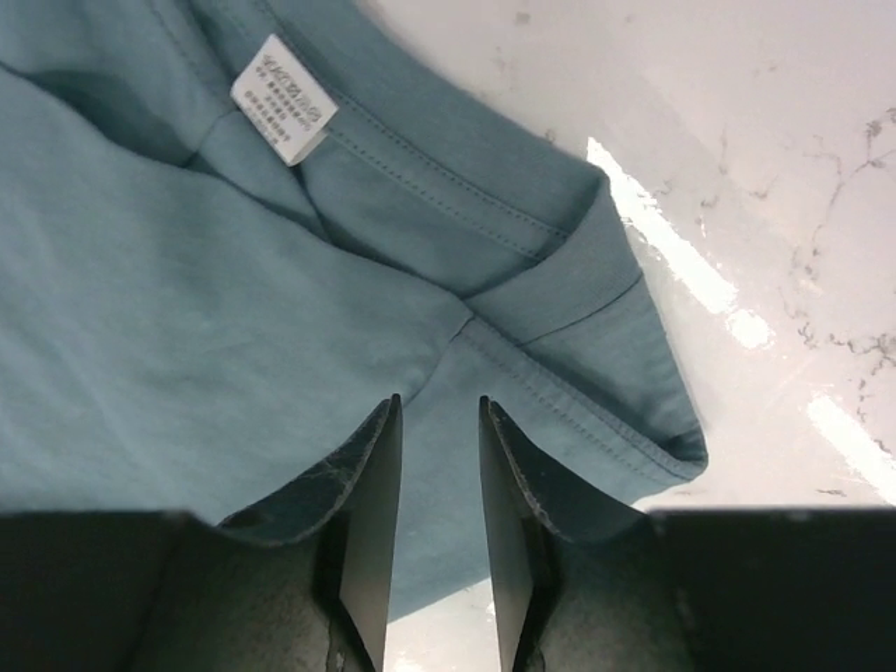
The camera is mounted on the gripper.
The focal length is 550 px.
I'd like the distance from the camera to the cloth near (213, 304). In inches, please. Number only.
6.6
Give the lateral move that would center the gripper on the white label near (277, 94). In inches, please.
1.6 to the left
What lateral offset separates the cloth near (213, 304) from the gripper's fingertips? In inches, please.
2.7 to the left
